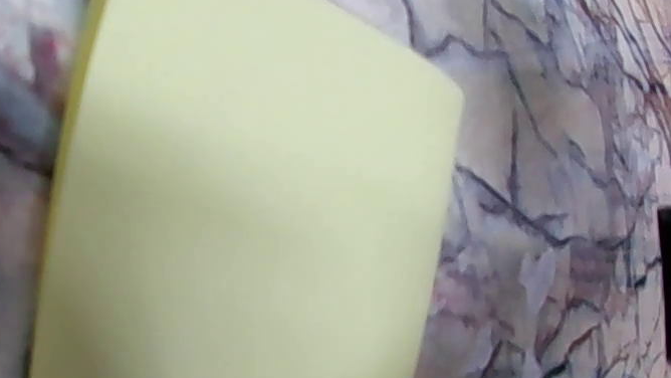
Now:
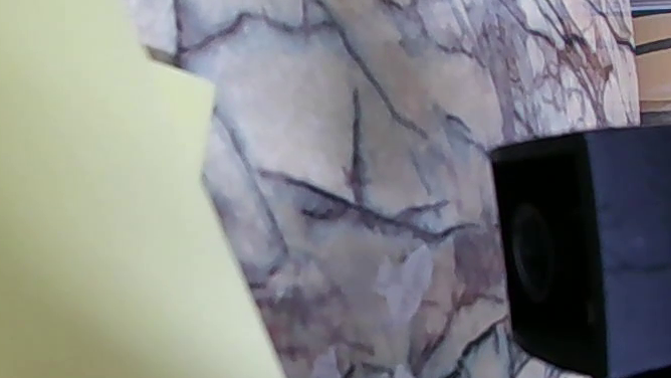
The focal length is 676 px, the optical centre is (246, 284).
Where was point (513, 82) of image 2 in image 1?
[613, 118]
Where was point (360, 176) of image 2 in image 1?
[515, 182]
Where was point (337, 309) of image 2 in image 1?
[495, 290]
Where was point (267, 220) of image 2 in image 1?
[459, 207]
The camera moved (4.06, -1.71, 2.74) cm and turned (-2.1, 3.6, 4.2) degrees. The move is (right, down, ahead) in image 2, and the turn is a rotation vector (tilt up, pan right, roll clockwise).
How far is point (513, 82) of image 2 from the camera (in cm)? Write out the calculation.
In image 1: (613, 118)
Lens distortion: too large to triangulate
Depth by eye ≈ 27.6 cm
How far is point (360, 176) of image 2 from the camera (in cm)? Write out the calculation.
In image 1: (515, 182)
Lens distortion: too large to triangulate
Depth by eye ≈ 18.2 cm
